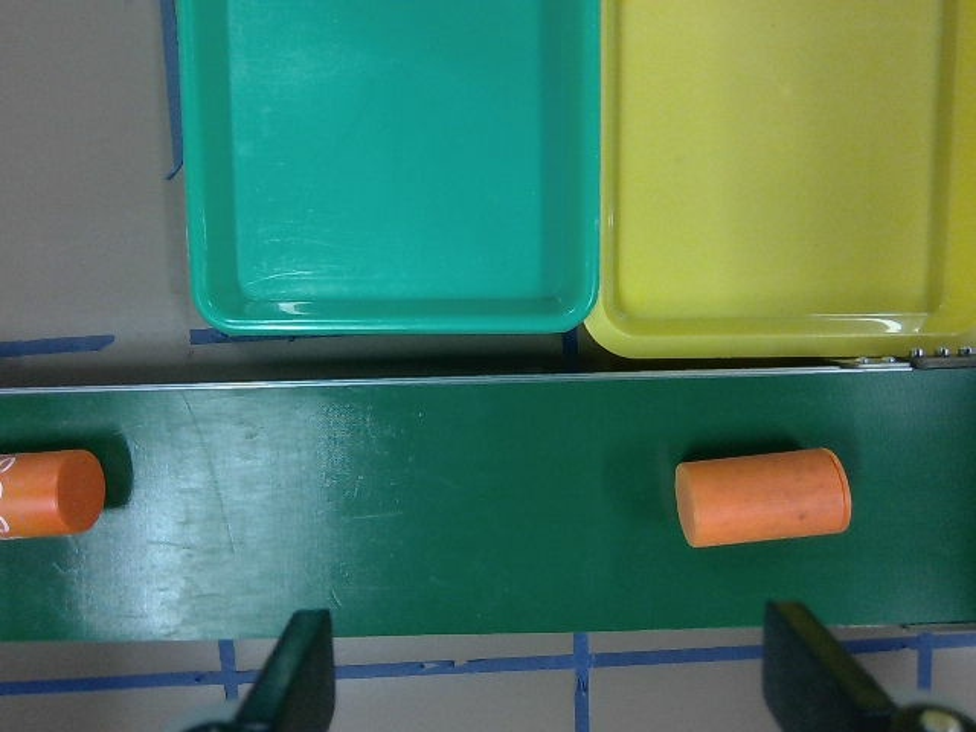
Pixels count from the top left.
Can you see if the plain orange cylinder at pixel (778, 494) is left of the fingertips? no
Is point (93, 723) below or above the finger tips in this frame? below
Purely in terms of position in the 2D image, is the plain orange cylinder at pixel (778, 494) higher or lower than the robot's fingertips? higher
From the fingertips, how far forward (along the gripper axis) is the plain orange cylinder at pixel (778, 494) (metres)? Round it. 0.22 metres
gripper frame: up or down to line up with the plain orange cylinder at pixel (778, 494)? down
